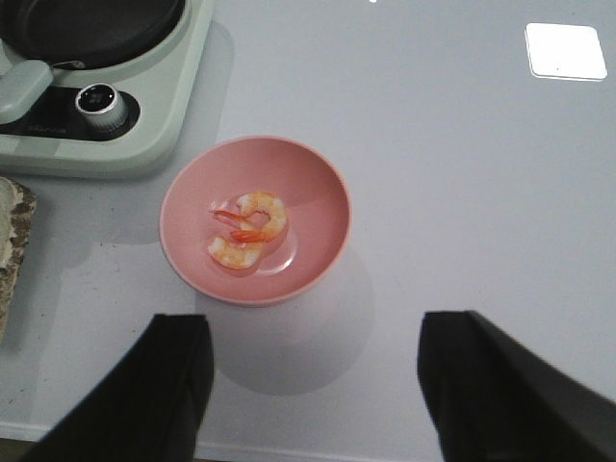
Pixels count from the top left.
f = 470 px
How far does the camera sit from the shrimp at pixel [244, 224], in m?
Its depth is about 0.371 m.
How far does the bowl at pixel [318, 207] lie from the point of view of this shot, in m?
Its depth is about 0.366 m.
Estimate how far from the lens the surface at [236, 52] is. In m, please.
Looks like 0.489 m.
Can you tell me whether the surface at [108, 274] or the surface at [493, 362] is closer to the camera?
the surface at [493, 362]
Depth to the surface at [262, 217], please. In m, please.
It's about 0.379 m away.
Which has more distance from the camera: the surface at [277, 69] or the surface at [24, 134]?
the surface at [277, 69]
